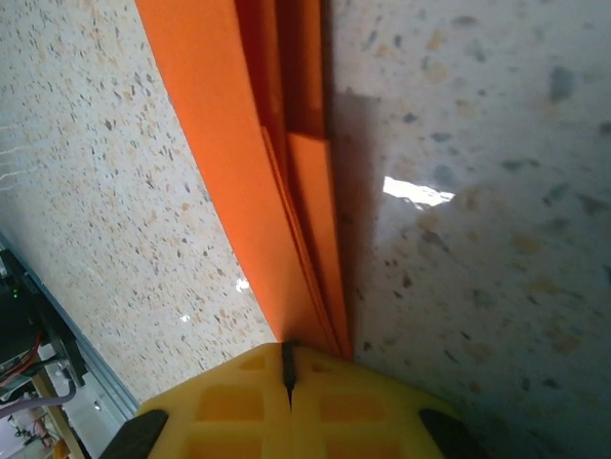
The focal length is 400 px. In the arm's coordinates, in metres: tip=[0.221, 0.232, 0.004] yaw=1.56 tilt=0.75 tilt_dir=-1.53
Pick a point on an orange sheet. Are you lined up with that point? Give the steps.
Orange sheet: at (218, 55)
Going straight down, the gripper lands at: (298, 361)
Offset right in the picture ≈ -0.011 m
Offset up in the picture ≈ 0.067 m
Picture right, in the arm's axes = (cos(yaw), sin(yaw)) = (cos(1.56), sin(1.56)) = (0.011, 1.000)
Picture up, in the arm's axes = (-sin(yaw), cos(yaw)) = (-1.000, 0.011)
Move = offset right * picture right + offset up * picture up = -0.011 * (0.011, 1.000) + 0.067 * (-1.000, 0.011) = (-0.067, -0.010) m
New position = tip + move = (0.221, 0.232) + (-0.067, -0.010) = (0.154, 0.222) m
Distance to move = sqrt((-0.067)^2 + (-0.010)^2) = 0.068 m
Lined up (within 0.02 m)? 0.068 >= 0.02, so no
